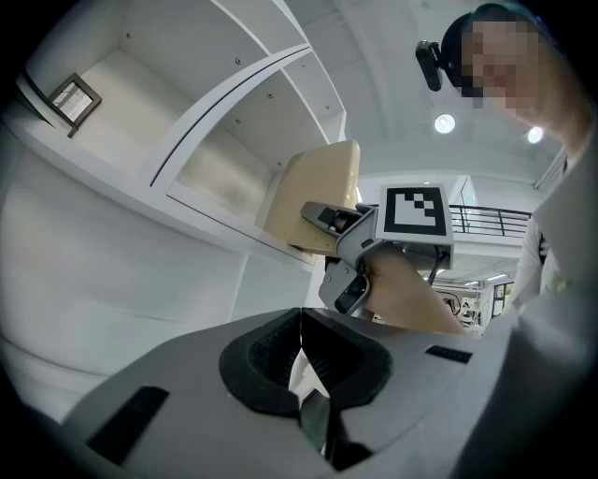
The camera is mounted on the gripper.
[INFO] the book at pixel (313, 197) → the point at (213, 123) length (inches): 7
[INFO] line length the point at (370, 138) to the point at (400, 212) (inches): 191
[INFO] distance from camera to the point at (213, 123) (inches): 4
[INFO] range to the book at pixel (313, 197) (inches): 9
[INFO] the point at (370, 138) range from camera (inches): 135
